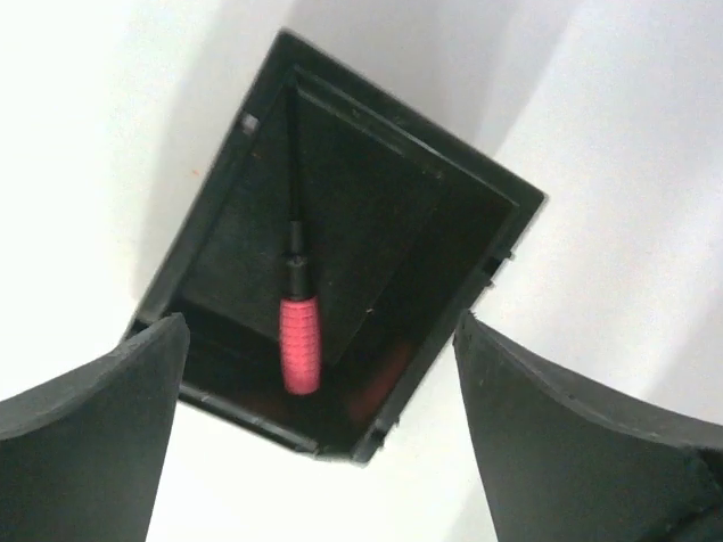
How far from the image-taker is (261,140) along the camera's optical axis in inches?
9.51

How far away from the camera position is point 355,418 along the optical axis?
9.29 inches

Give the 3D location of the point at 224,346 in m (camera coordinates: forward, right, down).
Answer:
(0.264, -0.075, 0.041)

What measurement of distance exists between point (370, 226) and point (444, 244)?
0.047 m

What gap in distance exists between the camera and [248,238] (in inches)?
10.11

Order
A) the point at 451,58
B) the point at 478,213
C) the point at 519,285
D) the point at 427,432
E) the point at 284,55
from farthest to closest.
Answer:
the point at 427,432 > the point at 519,285 > the point at 451,58 > the point at 478,213 > the point at 284,55

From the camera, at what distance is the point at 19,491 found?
5.9 centimetres

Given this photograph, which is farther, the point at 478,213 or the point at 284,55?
the point at 478,213

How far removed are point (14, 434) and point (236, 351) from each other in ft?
0.674

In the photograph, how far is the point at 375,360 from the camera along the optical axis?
0.249 m

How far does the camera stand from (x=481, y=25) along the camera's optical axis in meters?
0.243

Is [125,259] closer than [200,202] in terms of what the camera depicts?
No

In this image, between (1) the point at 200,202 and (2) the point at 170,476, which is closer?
(1) the point at 200,202

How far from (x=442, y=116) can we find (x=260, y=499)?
0.257 meters

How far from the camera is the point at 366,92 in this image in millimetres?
172

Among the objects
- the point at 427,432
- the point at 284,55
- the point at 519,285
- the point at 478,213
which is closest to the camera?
the point at 284,55

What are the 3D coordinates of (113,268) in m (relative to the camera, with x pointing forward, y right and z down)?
(0.251, -0.132, -0.002)

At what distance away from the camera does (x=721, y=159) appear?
0.289m

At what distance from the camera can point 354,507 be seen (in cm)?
32.6

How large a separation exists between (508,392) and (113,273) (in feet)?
0.730

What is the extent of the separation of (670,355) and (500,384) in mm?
283

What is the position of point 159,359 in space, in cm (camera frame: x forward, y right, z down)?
(11.0, -4.7, 2.0)

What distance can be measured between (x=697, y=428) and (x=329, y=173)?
0.204 metres
